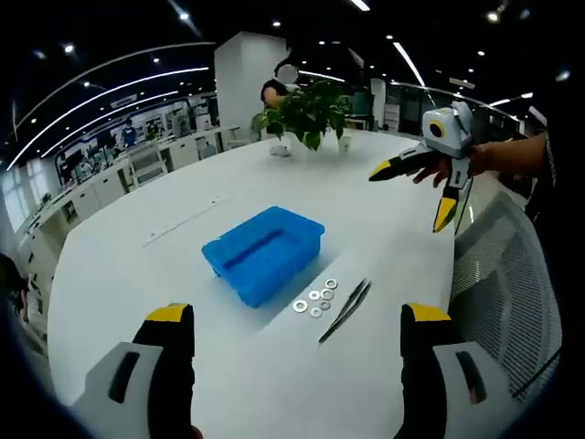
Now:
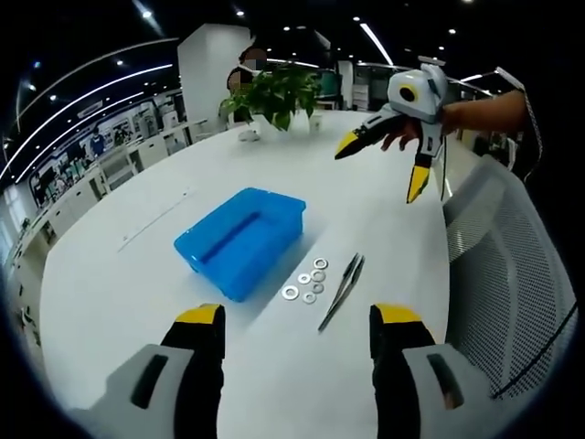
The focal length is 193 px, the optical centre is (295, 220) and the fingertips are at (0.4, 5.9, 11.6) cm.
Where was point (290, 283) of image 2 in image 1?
[301, 298]
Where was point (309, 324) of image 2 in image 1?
[312, 335]
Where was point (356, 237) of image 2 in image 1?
[371, 263]
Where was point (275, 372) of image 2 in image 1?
[276, 373]
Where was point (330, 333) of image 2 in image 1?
[330, 345]
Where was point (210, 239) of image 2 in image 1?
[235, 248]
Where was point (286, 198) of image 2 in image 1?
[308, 221]
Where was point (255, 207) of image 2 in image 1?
[279, 224]
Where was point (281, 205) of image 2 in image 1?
[303, 226]
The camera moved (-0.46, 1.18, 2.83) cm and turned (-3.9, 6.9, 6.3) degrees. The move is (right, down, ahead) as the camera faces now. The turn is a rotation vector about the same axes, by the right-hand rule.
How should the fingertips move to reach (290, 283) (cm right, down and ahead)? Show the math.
In image 1: (301, 298)
Lens distortion: small
Without the rotation = (301, 298) rotated by (3.9, -6.9, -6.3) degrees = (286, 283)
Disparity in x = 286 - 290 = -4 px, too small to triangulate
Estimated depth ≈ 23.3 cm
Right of the camera ≈ -0.7 cm
Down from the camera ≈ 7.9 cm
From the fingertips = (right, down, depth) - fingertips = (-0.7, 7.9, 23.3) - (0.4, 5.9, 11.6) = (-1.1, 2.0, 11.7) cm
Between the fingers? no
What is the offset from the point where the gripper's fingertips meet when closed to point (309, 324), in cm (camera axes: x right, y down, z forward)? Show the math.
In image 1: (312, 335)
Lens distortion: too large to triangulate
Estimated depth ≈ 18.8 cm
Right of the camera ≈ 1.5 cm
Down from the camera ≈ 11.2 cm
From the fingertips = (right, down, depth) - fingertips = (1.5, 11.2, 18.8) - (0.4, 5.9, 11.6) = (1.1, 5.3, 7.2) cm
Between the fingers? no
